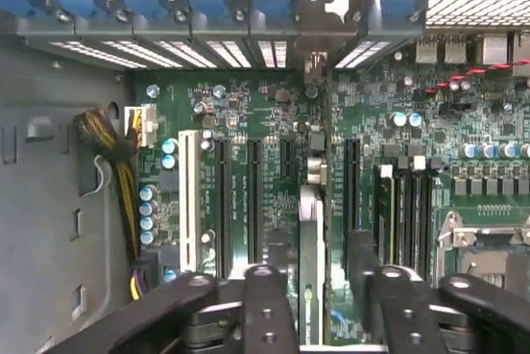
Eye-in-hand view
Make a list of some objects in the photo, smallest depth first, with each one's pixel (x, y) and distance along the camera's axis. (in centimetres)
black yellow cable bundle: [94, 129]; 17.1 cm
white expansion slot: [189, 140]; 22.9 cm
black memory module slot: [223, 147]; 23.1 cm
silver cylindrical capacitor: [169, 146]; 23.2 cm
silver cylindrical capacitor: [150, 192]; 23.3 cm
silver cylindrical capacitor: [168, 162]; 23.4 cm
black memory module slot: [254, 146]; 23.4 cm
silver cylindrical capacitor: [397, 118]; 23.5 cm
silver cylindrical capacitor: [468, 150]; 23.7 cm
silver cylindrical capacitor: [487, 151]; 23.7 cm
silver cylindrical capacitor: [506, 150]; 23.8 cm

